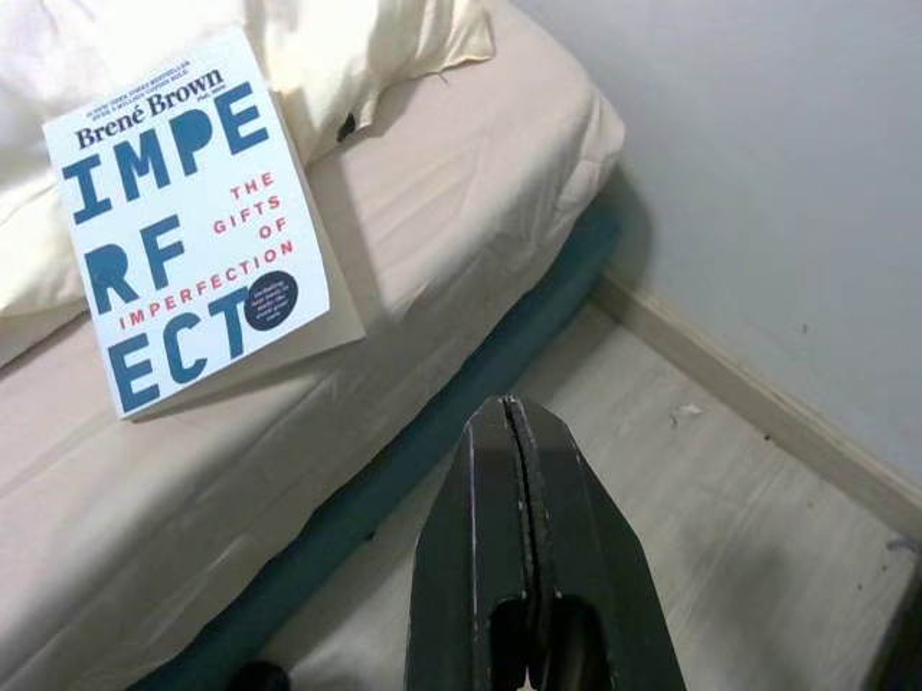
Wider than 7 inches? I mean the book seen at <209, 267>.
nope
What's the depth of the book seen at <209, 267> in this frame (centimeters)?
about 31.7 centimeters
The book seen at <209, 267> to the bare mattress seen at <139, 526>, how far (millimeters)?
about 143 millimeters
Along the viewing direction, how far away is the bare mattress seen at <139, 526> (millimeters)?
about 307 millimeters
